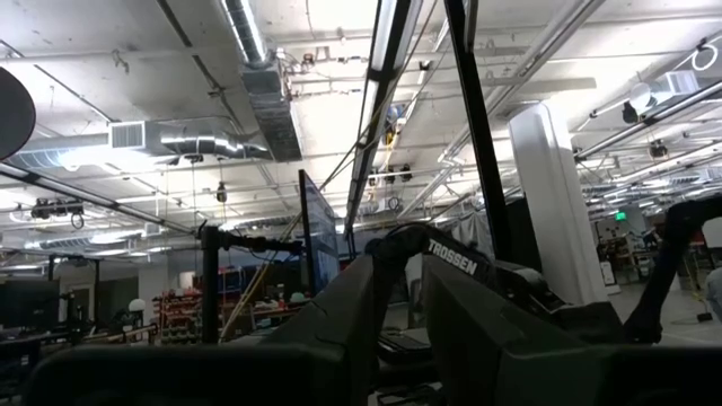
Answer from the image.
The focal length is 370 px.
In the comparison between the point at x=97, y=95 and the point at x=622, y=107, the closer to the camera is the point at x=97, y=95.
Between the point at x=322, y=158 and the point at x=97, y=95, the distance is 2.20 metres.
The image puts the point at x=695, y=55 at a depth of 3.29 metres.
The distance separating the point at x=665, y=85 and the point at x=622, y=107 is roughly 0.48 metres.
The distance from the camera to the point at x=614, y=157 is 4.95 metres.
